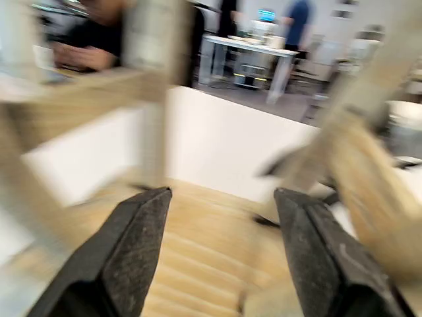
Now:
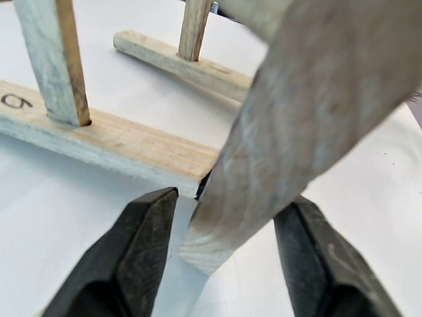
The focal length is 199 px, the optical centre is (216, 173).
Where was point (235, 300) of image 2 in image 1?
out of view
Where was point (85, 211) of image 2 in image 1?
out of view
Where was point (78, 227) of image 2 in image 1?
out of view
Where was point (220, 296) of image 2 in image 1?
out of view
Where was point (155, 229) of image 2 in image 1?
on the gripper
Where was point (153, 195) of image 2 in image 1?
on the gripper
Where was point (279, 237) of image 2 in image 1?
on the gripper
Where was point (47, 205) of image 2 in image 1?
out of view
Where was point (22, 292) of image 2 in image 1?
out of view
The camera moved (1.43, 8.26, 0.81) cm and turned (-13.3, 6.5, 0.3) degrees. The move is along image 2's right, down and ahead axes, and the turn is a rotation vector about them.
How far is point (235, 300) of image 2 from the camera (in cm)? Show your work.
In image 1: out of view, so can't triangulate
Depth ≈ 11.4 cm
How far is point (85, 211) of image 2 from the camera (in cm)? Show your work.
In image 1: out of view, so can't triangulate
Depth ≈ 12.2 cm
